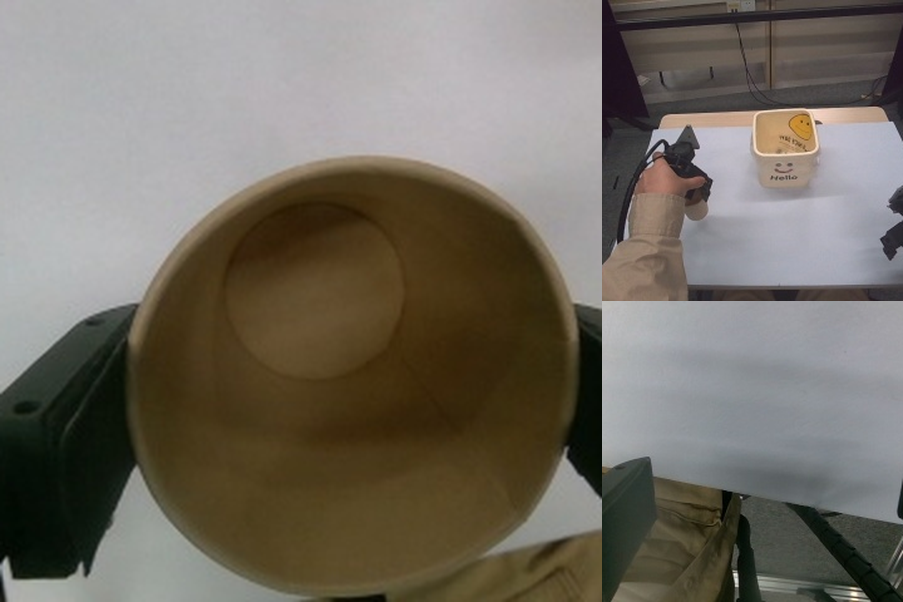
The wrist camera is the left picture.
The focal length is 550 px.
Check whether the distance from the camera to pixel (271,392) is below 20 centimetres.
Yes
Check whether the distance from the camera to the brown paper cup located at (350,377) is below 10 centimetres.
No
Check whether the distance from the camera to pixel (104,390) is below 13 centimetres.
Yes
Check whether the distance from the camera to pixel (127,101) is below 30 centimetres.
Yes
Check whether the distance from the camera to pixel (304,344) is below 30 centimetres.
Yes
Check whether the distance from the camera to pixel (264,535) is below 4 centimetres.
No
